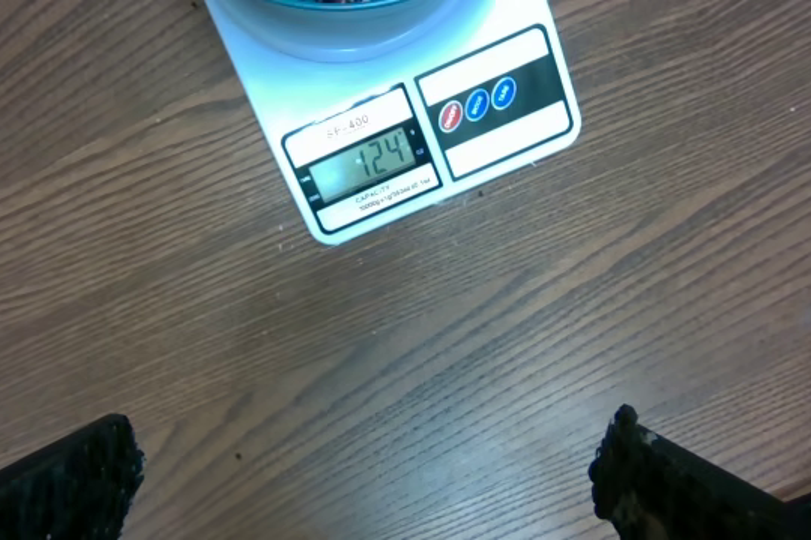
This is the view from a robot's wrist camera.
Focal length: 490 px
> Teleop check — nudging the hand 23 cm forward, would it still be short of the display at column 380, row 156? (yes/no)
no
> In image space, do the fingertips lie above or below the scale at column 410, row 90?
below
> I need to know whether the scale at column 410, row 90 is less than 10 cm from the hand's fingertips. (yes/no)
no
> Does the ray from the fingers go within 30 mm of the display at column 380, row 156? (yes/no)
yes
